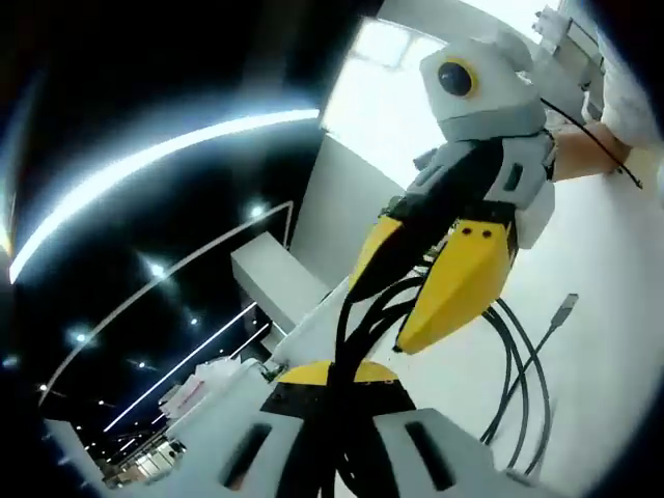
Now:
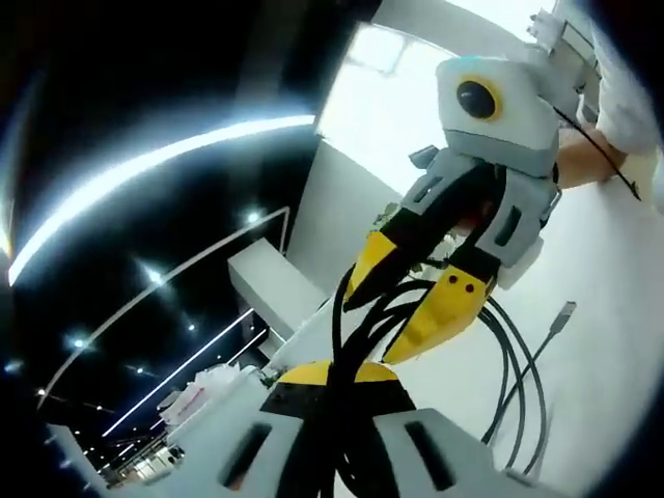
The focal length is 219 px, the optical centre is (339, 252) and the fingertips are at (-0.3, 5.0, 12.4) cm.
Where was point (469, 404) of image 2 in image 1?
[471, 401]
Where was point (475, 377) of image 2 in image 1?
[477, 373]
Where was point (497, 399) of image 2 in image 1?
[500, 396]
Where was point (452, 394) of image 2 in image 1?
[452, 394]
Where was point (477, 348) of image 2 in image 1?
[479, 344]
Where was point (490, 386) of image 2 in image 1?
[492, 383]
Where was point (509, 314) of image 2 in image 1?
[512, 308]
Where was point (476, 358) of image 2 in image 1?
[476, 356]
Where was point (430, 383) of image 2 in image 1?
[429, 383]
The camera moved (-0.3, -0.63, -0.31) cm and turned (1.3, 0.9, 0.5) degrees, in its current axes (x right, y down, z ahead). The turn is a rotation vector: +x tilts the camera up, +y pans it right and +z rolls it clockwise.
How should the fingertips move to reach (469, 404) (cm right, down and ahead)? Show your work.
Match in image 1: (471, 401)
Lens distortion: too large to triangulate
Estimated depth ~ 17.3 cm
Right of the camera ~ 15.0 cm
Down from the camera ~ 17.4 cm
From the fingertips = (right, down, depth) - fingertips = (15.0, 17.4, 17.3) - (-0.3, 5.0, 12.4) = (15.3, 12.4, 4.9) cm
Between the fingers? no
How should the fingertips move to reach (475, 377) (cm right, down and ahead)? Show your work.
Match in image 1: (477, 373)
Lens distortion: too large to triangulate
Estimated depth ~ 20.3 cm
Right of the camera ~ 17.2 cm
Down from the camera ~ 15.7 cm
From the fingertips = (right, down, depth) - fingertips = (17.2, 15.7, 20.3) - (-0.3, 5.0, 12.4) = (17.5, 10.7, 7.9) cm
Between the fingers? no
